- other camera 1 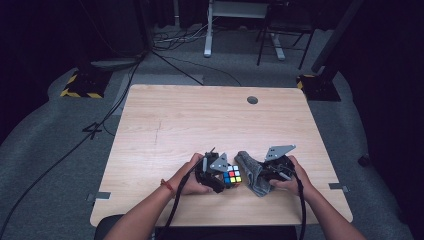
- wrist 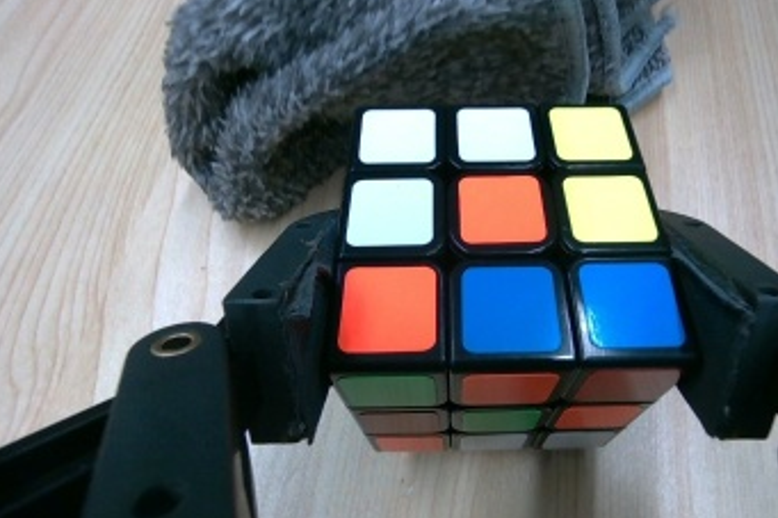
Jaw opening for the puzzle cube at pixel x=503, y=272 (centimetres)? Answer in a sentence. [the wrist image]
Side to side, the width of the puzzle cube at pixel x=503, y=272 is about 5.5 cm.
